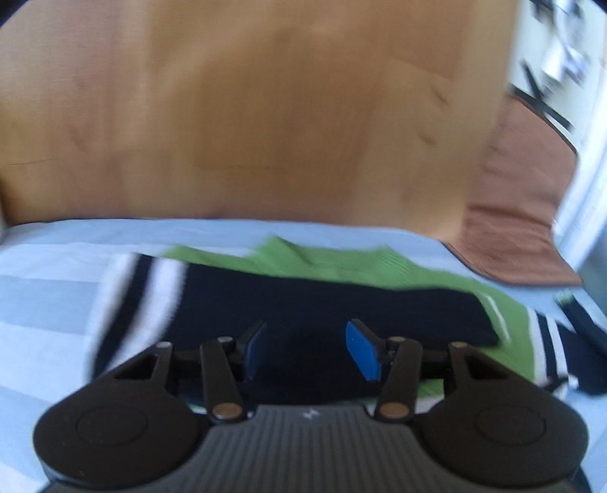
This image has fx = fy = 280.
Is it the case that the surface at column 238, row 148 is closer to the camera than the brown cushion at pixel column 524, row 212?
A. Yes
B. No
A. Yes
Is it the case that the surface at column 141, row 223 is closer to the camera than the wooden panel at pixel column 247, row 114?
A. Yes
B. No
B. No
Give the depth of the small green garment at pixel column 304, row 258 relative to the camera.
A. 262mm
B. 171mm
A. 262mm
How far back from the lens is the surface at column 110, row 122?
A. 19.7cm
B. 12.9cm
A. 19.7cm
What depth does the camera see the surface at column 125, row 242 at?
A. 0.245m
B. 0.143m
A. 0.245m
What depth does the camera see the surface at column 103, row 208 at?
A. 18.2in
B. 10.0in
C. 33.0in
B. 10.0in
